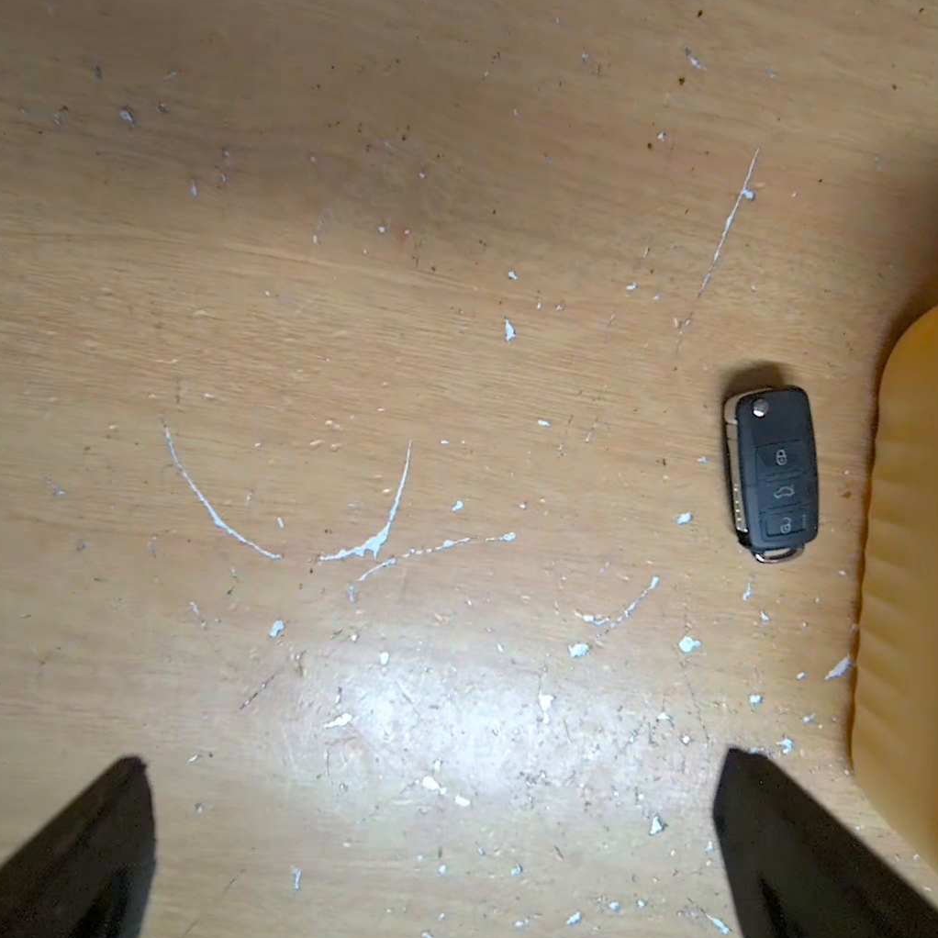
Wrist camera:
**Move the black car key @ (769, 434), not the camera: which way, horizontally, gets it centred in the image?**
left

**Is the black car key too wide for a parallel gripper with a 0.081 m stroke?**
no

